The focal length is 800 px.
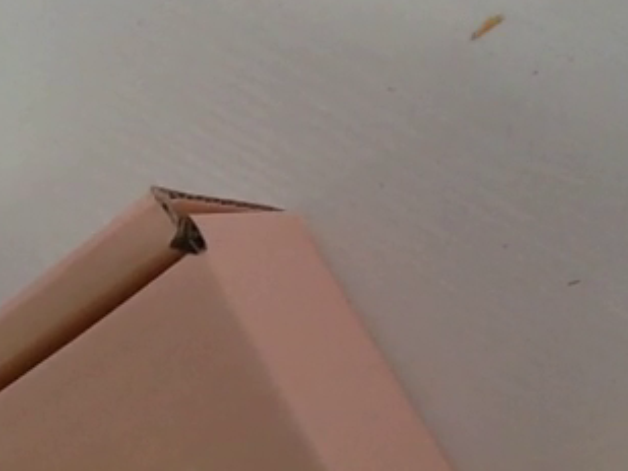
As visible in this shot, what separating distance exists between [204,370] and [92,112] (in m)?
0.059

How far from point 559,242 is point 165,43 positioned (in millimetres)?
65

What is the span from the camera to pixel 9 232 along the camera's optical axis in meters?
0.131

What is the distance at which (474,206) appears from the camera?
10.9cm

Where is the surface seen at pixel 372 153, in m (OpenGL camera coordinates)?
(0.008, 0.012, -0.113)

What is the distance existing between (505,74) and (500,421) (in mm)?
47

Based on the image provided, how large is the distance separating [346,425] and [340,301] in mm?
23

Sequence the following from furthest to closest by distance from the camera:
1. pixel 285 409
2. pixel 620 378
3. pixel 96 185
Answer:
pixel 96 185 > pixel 620 378 > pixel 285 409

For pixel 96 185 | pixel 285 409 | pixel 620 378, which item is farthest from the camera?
pixel 96 185

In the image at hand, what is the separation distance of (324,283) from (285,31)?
0.037m

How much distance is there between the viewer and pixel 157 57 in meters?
0.122

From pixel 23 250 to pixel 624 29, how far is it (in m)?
0.097

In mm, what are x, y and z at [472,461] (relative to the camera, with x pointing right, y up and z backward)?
(21, -31, -110)

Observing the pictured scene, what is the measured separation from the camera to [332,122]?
11.5 centimetres

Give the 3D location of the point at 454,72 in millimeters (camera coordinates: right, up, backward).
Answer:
(19, 22, -109)

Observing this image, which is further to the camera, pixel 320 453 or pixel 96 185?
pixel 96 185

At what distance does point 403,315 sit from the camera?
113 mm

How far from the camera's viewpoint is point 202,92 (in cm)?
12.0

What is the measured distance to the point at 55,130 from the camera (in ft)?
0.420

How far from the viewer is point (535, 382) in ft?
0.353

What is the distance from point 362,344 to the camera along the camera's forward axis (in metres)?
0.110

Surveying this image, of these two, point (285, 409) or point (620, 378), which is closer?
point (285, 409)
